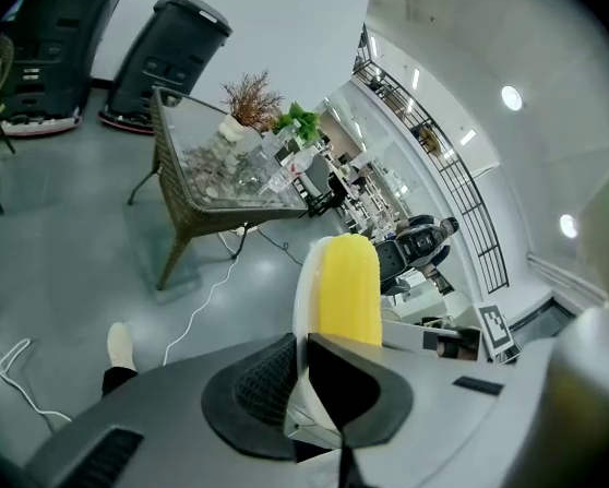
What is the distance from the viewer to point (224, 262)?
3.380ft

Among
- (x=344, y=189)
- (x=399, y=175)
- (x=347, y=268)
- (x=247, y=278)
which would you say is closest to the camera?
(x=347, y=268)

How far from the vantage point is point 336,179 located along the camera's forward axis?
8.120ft

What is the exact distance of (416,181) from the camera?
3693 millimetres

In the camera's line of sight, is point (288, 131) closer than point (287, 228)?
Yes

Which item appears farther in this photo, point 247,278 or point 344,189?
point 344,189

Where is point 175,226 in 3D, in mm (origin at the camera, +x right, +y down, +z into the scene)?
(-526, -79, 568)

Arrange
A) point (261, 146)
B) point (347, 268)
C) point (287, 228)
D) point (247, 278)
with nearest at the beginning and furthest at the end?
point (347, 268) < point (261, 146) < point (247, 278) < point (287, 228)

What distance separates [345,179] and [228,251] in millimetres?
2073

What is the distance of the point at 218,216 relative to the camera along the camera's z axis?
37.4 centimetres

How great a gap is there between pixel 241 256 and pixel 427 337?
1206 millimetres

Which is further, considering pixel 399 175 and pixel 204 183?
pixel 399 175

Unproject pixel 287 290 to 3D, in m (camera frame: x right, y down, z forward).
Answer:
(-0.146, 0.407, 1.382)

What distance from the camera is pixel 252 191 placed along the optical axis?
0.541 metres

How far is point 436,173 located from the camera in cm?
336.4

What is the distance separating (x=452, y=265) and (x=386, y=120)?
4250mm

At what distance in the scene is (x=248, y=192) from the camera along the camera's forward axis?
1.697 feet

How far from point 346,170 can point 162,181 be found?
2345 millimetres

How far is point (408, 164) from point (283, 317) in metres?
4.564

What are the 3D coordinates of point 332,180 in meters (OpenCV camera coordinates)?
(0.436, -0.996, 2.500)

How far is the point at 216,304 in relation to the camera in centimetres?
84.7

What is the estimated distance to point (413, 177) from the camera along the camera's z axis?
3.693 m

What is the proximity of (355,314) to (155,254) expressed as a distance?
1.010m
